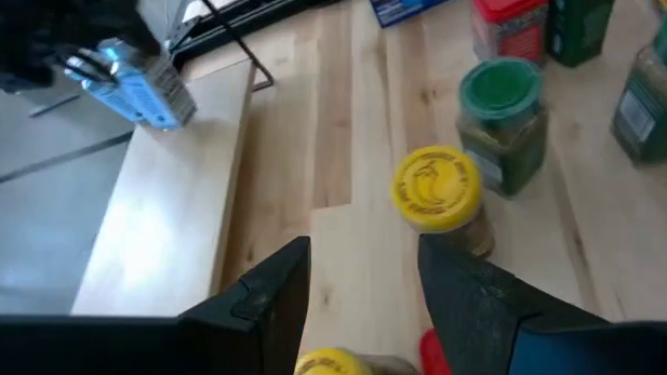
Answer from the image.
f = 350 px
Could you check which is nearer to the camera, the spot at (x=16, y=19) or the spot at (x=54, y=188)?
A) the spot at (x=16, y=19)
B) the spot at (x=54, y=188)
A
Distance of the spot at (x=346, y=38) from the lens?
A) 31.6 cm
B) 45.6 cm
B
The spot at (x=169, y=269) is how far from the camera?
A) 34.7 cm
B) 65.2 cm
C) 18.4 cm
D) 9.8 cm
A
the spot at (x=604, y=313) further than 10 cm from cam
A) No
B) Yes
B
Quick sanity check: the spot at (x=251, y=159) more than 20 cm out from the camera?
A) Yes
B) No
A
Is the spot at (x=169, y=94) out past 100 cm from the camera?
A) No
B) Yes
A
